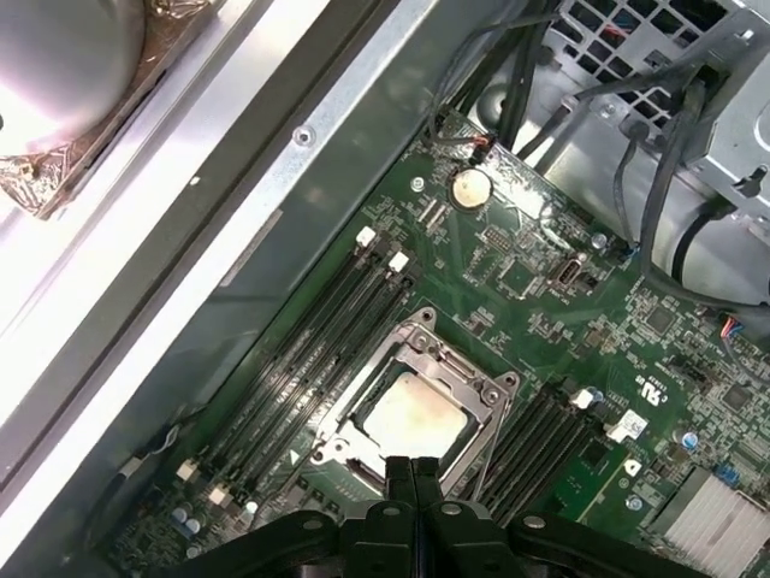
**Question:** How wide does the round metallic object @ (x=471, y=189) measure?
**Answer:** around 22 mm

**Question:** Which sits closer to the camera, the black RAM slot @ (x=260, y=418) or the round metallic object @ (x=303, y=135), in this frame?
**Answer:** the round metallic object

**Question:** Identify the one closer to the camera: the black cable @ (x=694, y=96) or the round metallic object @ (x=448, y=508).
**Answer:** the round metallic object

